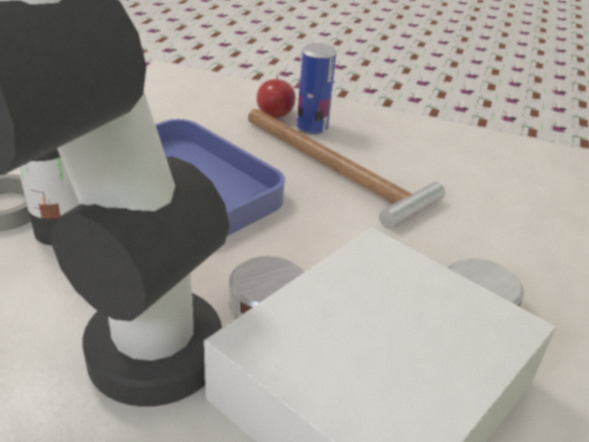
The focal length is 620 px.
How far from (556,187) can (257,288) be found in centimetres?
51.9

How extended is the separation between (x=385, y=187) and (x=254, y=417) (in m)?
0.42

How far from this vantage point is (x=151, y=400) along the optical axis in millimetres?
552

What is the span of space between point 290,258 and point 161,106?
448 mm

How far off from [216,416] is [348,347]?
137mm

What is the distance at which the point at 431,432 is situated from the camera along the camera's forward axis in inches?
18.37

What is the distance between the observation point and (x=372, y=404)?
1.589 feet

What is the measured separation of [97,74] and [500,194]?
66.2 cm

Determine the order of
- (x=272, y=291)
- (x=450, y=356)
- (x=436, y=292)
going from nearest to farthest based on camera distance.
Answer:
(x=450, y=356) < (x=436, y=292) < (x=272, y=291)

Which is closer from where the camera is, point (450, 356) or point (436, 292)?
point (450, 356)

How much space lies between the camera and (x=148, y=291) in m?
0.47

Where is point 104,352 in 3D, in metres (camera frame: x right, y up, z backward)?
(-0.173, -0.120, -0.565)

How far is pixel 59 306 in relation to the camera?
657mm

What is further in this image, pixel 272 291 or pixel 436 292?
pixel 272 291

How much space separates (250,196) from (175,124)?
0.19 meters

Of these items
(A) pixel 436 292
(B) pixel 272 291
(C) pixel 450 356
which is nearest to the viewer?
(C) pixel 450 356

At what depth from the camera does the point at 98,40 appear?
0.39 m

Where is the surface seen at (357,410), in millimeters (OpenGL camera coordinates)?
(48, -145, -479)

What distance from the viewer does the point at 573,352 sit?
0.65 metres

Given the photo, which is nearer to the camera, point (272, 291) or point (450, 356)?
point (450, 356)

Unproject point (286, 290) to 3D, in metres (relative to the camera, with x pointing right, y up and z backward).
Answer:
(-0.007, -0.065, -0.585)

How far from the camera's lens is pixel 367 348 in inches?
20.92

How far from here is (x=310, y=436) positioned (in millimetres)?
473
